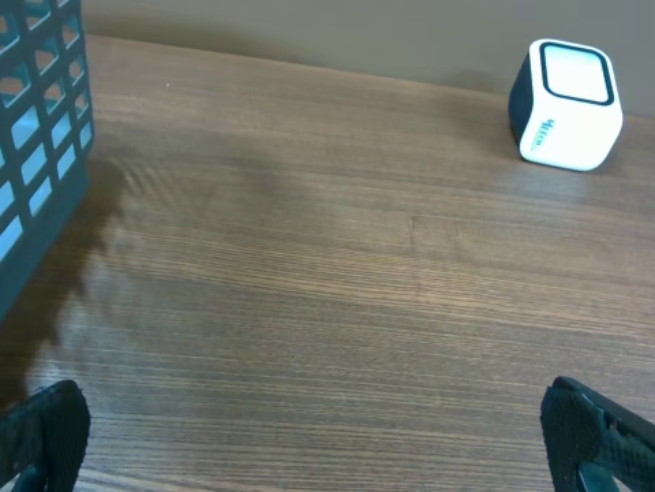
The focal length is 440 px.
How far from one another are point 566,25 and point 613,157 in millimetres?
172

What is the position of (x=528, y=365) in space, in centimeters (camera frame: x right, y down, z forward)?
(12.7, 7.5, 28.0)

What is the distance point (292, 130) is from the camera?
1.479ft

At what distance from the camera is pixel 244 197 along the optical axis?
1.193 feet

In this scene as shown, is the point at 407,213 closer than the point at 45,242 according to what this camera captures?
No

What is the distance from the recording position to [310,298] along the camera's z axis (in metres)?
0.296

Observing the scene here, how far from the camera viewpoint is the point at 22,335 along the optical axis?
247 mm

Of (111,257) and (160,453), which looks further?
(111,257)

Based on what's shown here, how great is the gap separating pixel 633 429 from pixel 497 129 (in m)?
0.492

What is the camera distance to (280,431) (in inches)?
9.02

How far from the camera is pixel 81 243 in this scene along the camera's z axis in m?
0.303

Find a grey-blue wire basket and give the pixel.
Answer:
(18, 164)

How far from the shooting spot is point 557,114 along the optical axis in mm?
433

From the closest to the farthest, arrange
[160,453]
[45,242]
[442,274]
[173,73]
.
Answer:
[160,453], [45,242], [442,274], [173,73]

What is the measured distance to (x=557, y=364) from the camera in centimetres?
28.4

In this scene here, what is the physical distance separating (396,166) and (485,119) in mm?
171

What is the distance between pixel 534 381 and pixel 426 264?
10.7 cm

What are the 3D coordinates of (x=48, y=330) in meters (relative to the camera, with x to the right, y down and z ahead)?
(-0.162, 0.049, 0.252)

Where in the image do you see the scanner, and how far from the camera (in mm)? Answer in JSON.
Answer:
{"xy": [565, 104], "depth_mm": 434}
